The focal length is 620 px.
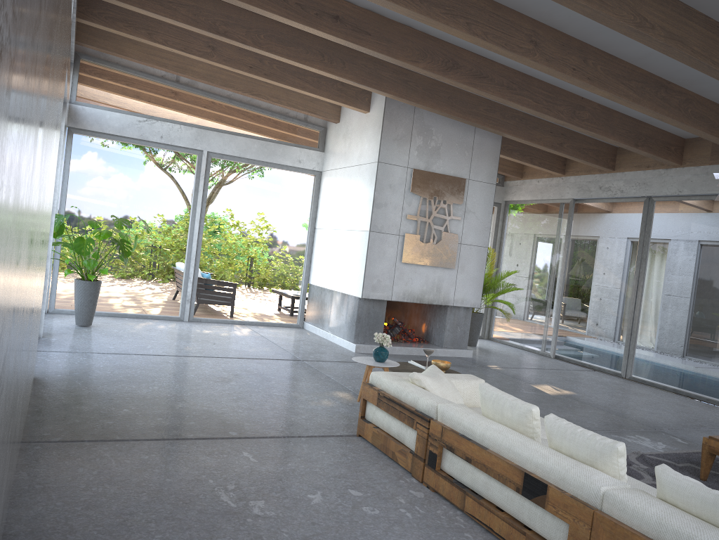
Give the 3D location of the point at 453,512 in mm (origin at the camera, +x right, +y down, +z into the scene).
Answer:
(539, 1385, 3554)

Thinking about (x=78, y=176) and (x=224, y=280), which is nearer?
(x=78, y=176)

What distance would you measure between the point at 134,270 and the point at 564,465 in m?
7.87

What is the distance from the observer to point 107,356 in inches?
257

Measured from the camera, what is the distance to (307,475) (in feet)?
12.6

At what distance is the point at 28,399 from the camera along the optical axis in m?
4.39

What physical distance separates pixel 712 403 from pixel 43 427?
773 cm

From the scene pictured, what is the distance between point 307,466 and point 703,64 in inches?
184

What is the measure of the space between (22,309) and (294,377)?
4.36 meters

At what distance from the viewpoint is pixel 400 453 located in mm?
4219

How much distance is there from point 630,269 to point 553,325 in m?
1.75

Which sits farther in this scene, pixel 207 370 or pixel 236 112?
pixel 236 112

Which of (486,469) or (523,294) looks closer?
(486,469)

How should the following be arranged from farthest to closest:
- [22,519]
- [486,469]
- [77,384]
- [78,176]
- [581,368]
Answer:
[581,368] > [78,176] > [77,384] > [486,469] > [22,519]

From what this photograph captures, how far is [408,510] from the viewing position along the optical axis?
3.52 m

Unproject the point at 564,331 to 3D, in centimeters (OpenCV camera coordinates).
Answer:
(349, 104, 1058)

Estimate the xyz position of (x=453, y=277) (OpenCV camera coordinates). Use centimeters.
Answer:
(141, 11, 934)

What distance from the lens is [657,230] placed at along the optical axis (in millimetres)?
9118

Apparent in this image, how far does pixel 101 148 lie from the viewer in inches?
359

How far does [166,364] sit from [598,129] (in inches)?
235

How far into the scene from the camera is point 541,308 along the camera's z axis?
434 inches

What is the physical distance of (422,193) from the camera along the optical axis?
895cm

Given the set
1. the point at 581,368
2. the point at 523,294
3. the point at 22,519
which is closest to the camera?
the point at 22,519
